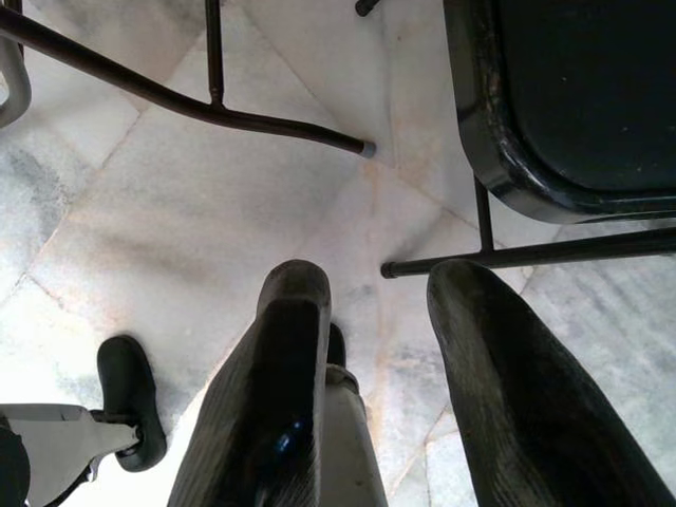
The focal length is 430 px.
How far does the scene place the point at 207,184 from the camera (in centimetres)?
64.2

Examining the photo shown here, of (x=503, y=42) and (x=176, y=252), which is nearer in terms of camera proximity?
(x=503, y=42)

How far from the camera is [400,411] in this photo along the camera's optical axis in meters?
0.641

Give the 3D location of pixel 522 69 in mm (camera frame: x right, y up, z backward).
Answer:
(100, 98, -233)

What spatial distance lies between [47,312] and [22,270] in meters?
0.071

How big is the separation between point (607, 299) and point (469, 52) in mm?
580

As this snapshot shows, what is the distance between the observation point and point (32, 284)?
24.78 inches

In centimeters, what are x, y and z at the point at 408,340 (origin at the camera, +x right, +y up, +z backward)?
(10.5, -13.8, -64.5)

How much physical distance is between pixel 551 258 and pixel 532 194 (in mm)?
223

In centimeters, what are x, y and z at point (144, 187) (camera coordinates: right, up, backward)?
(-29.2, 9.2, -64.0)

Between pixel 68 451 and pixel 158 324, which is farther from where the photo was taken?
pixel 158 324

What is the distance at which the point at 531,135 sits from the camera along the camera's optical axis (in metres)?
0.231

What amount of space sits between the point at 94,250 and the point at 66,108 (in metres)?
0.220

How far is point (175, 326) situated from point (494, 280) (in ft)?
2.030

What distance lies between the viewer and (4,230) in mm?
635

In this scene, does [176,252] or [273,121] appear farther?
[176,252]

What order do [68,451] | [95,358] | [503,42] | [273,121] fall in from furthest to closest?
[95,358], [273,121], [68,451], [503,42]

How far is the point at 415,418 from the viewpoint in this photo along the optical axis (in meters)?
0.641

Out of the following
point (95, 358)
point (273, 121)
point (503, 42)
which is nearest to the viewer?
point (503, 42)

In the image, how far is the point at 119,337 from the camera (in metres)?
0.626

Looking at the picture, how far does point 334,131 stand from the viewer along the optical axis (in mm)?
614

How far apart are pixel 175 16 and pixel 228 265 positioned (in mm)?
392

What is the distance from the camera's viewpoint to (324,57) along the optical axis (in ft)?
2.147
